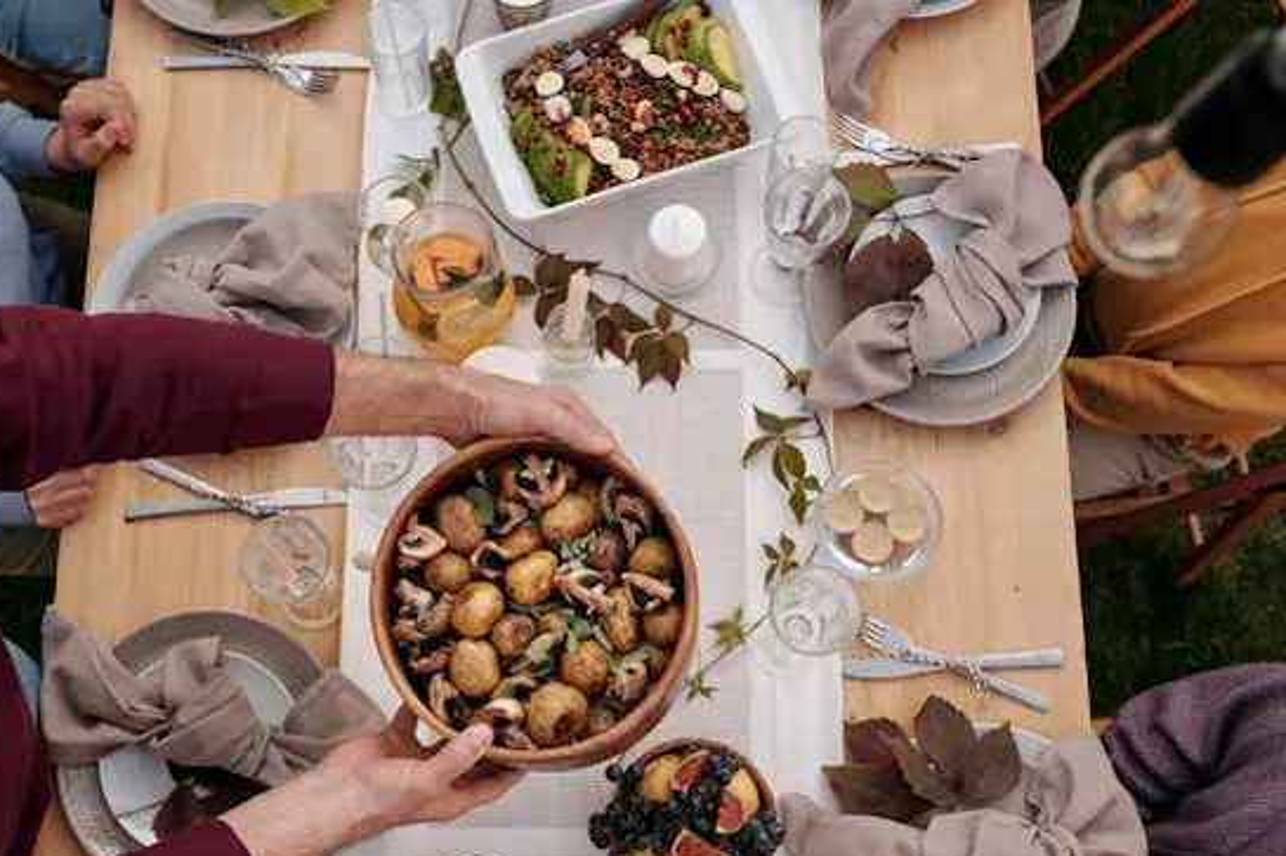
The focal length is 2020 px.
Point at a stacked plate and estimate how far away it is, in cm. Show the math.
Position in the image: (973, 369)
Edges: (853, 248), (1037, 392)
Size in pixels = sqrt((1037 - 853)**2 + (392 - 248)**2) = 234 px
True size ~ 23.3 cm
Distance = focal length * true size / size in pixels = 2020 * 23.3 / 234 = 201.1 cm
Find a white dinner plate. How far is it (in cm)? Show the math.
Position in the image: (152, 772)
Edges: (112, 810), (272, 675)
Size in pixels = sqrt((272 - 112)**2 + (810 - 675)**2) = 209 px
True size ~ 20.1 cm
Distance = focal length * true size / size in pixels = 2020 * 20.1 / 209 = 194.3 cm
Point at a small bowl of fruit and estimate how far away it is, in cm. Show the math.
Position in the image: (690, 826)
Edges: (591, 817), (782, 838)
Size in pixels = sqrt((782 - 591)**2 + (838 - 817)**2) = 192 px
True size ~ 17.4 cm
Distance = focal length * true size / size in pixels = 2020 * 17.4 / 192 = 183.1 cm
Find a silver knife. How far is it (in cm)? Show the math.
Position in the image: (253, 501)
Edges: (123, 512), (345, 496)
Size in pixels = sqrt((345 - 123)**2 + (512 - 496)**2) = 223 px
True size ~ 22.4 cm
Distance = focal length * true size / size in pixels = 2020 * 22.4 / 223 = 202.9 cm
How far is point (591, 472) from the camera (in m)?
1.806
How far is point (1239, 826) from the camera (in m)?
1.960
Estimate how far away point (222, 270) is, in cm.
204.6
